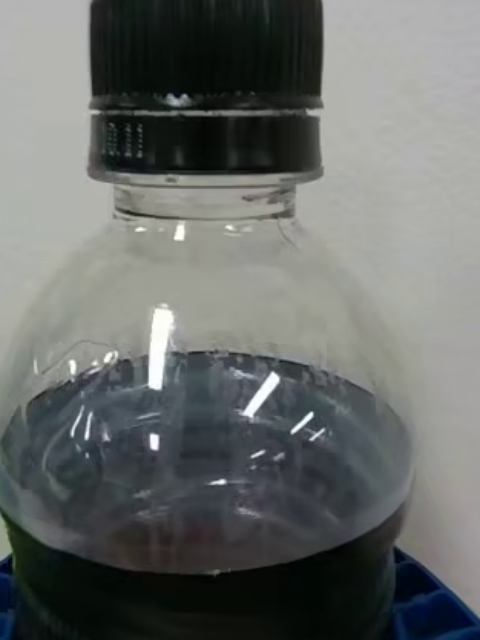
Question: What's the depth to the point at [422, 175]? Report lengths in inches.
Answer: 7.4 inches.

Question: Depth reading at the point at [3, 266]? Report lengths in inches.
Answer: 8.4 inches.

Question: How much distance lies between the point at [457, 300] and the point at [351, 192], point to point? Report lengths in inches.
Answer: 1.9 inches.

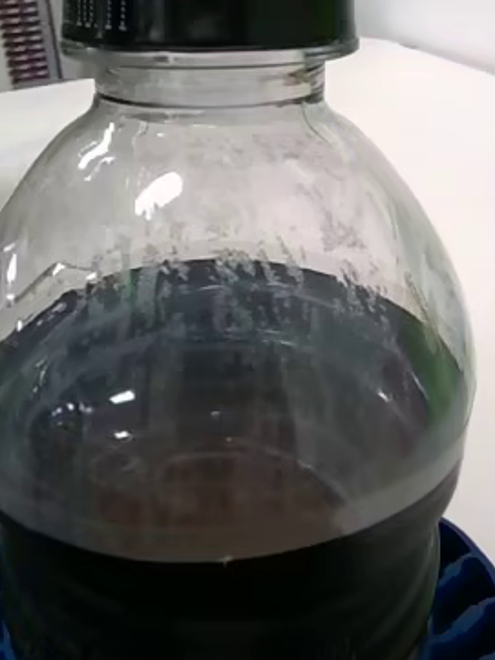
Question: What's the depth to the point at [481, 225]? Report lengths in inches.
Answer: 17.5 inches.

Question: Depth reading at the point at [410, 81]? Report lengths in inches.
Answer: 28.4 inches.

Question: How much distance lies between the point at [410, 81] and the point at [448, 191], point to point? Report lengths in inches.
Answer: 11.2 inches.

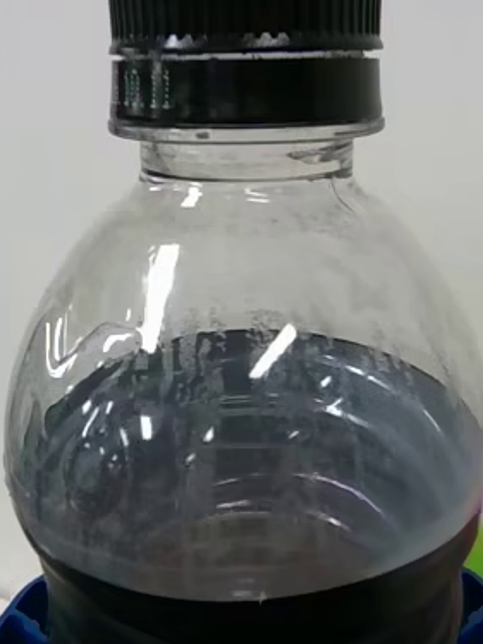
Question: What's the depth to the point at [456, 299]? Report lengths in inches.
Answer: 16.7 inches.

Question: Depth reading at the point at [2, 565]? Report lengths in inches.
Answer: 36.6 inches.

Question: How much distance lies between the point at [2, 565] and the point at [458, 23], point to point? Report lengths in inches.
Answer: 34.5 inches.

